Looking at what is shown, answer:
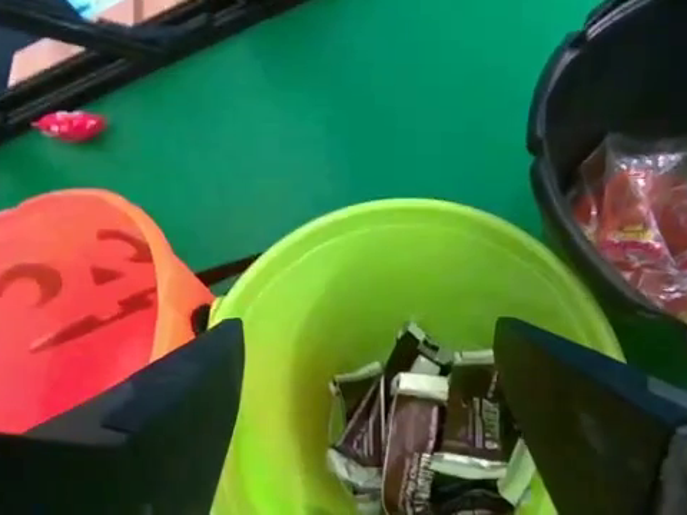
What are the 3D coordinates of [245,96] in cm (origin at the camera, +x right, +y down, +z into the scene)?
(-9.1, -14.9, 42.9)

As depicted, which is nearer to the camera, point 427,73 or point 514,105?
point 514,105

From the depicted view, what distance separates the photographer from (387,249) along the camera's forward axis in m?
0.206

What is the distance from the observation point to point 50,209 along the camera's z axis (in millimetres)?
230

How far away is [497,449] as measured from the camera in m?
0.201

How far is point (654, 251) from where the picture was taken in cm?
19.8

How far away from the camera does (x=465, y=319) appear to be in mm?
233

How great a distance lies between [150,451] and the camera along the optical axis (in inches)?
2.42

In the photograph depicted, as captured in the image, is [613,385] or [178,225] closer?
[613,385]

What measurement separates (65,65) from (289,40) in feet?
0.906

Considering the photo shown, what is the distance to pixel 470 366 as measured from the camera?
0.768ft

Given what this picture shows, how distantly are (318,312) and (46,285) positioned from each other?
164mm

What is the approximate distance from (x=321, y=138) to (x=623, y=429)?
337 millimetres

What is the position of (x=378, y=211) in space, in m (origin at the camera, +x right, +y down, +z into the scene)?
(0.014, -0.019, 0.189)

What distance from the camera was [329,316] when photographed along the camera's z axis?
234 millimetres

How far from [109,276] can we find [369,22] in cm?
32.0

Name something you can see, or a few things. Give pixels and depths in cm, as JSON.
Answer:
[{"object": "black bucket", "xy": [669, 86], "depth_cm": 21.3}, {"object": "lime bucket", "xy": [295, 286], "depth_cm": 20.8}]

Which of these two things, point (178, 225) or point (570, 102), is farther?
point (178, 225)
